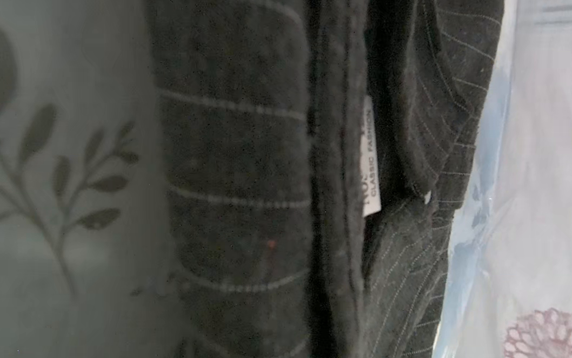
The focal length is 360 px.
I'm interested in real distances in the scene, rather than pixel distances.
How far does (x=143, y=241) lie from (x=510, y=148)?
0.68m

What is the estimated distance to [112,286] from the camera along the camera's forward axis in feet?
0.22

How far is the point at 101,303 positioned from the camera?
6.6cm

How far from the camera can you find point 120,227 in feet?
0.22

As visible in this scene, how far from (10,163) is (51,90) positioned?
0.038ft

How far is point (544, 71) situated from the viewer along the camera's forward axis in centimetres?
58.9

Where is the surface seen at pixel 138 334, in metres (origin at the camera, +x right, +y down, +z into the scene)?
(-0.029, 0.029, 0.073)

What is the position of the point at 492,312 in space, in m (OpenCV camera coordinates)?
(0.359, 0.218, 0.580)

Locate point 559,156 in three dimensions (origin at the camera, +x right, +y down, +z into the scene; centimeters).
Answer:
(44.8, -3.3, 55.9)

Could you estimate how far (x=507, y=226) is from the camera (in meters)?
0.59

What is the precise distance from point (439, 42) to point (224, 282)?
13.9 centimetres

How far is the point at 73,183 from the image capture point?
0.06 meters

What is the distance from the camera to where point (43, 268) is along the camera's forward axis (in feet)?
0.20

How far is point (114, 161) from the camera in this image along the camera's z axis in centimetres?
6.6

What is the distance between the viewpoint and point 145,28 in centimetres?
6.7

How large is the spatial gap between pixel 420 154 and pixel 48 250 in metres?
0.13

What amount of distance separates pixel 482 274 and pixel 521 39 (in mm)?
389
